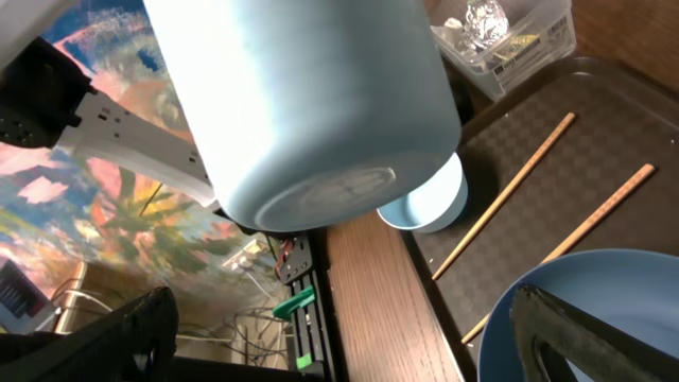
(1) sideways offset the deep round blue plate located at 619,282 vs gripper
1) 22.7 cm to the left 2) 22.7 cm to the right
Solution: 2) 22.7 cm to the right
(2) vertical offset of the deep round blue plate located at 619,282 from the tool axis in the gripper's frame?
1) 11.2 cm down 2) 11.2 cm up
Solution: 1) 11.2 cm down
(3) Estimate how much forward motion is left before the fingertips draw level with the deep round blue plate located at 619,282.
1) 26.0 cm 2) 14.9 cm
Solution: 2) 14.9 cm
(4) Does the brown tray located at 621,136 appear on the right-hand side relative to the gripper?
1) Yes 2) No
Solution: 1) Yes
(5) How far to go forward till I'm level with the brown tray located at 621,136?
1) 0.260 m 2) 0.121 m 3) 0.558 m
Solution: 1) 0.260 m
